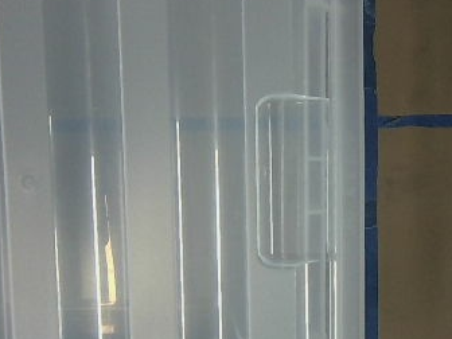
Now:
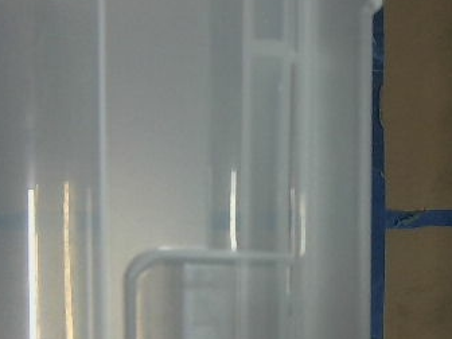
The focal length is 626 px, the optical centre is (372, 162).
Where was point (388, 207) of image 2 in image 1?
[379, 114]
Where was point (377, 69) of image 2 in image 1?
[370, 21]
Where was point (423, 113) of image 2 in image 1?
[401, 51]
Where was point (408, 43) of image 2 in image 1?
[391, 4]
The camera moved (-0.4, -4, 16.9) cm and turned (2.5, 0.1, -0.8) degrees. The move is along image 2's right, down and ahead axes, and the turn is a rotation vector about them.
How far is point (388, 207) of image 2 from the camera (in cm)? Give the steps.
Same point in image 1: (379, 114)
Lens distortion: small
Without the rotation = (379, 114) rotated by (-2.5, -0.1, 0.8) degrees = (378, 141)
Shift in y = 141 - 207 = -66 px
Pixels from centre = 141 - 162 = -21 px
Depth = (focal length * move down - pixels from centre * move ahead) / shift = (626 * (-4) - (-21) * 16.9) / (-66) = (-2504 - (-354.9)) / (-66) = -2149.1 / (-66) = 32.6 cm
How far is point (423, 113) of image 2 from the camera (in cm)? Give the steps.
Same point in image 1: (401, 51)
Lens distortion: small
Without the rotation = (401, 51) rotated by (-2.5, -0.1, 0.8) degrees = (401, 79)
Shift in y = 79 - 113 = -34 px
Pixels from centre = 79 - 162 = -83 px
Depth = (focal length * move down - pixels from centre * move ahead) / shift = (626 * (-4) - (-83) * 16.9) / (-34) = (-2504 - (-1402.7)) / (-34) = -1101.3 / (-34) = 32.4 cm
